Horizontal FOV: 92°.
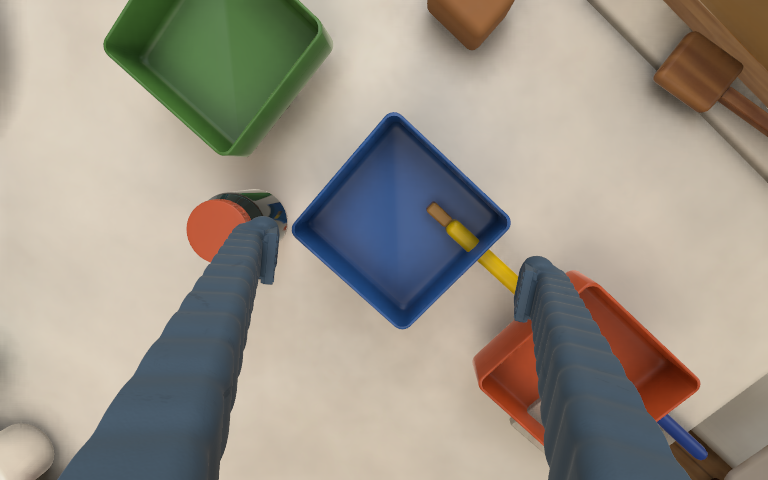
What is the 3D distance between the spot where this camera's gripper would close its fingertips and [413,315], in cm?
6.6

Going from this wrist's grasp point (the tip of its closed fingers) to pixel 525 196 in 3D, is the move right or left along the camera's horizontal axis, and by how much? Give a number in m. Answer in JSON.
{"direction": "right", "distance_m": 0.139}

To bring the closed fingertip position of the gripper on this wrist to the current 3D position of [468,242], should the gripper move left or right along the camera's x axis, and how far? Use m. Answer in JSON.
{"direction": "right", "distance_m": 0.068}

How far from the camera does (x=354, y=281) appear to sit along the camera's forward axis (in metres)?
0.344

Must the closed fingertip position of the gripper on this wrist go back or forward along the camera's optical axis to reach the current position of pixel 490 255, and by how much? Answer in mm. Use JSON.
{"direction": "forward", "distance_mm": 45}

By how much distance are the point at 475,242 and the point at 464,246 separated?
1.1cm

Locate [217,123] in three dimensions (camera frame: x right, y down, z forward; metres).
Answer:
(-0.161, -0.113, 0.359)

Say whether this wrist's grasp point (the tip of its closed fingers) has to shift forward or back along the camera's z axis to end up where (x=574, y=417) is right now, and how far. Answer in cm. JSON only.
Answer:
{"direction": "back", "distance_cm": 20.3}

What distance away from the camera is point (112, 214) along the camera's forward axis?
439 millimetres

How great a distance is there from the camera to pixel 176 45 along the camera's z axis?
1.143ft

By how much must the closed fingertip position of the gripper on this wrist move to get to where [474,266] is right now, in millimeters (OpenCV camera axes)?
(90, 10, 109)

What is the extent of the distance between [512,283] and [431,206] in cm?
10.7

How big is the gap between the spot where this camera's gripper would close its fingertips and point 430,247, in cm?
7.1

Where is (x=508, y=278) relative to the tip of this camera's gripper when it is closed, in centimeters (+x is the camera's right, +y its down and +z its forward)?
(10.7, 1.7, 4.8)

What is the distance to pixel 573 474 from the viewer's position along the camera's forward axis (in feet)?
0.281

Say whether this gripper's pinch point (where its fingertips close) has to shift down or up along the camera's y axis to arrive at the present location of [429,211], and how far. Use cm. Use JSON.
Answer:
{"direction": "up", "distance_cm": 4.6}

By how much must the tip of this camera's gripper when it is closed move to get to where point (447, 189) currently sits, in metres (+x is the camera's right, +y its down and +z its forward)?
(0.050, -0.068, 0.049)

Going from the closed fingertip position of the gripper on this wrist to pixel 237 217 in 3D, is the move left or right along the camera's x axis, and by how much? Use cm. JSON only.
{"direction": "left", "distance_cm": 14.1}

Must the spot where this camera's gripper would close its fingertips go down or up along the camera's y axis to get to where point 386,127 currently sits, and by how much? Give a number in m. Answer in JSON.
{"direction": "up", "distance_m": 0.121}
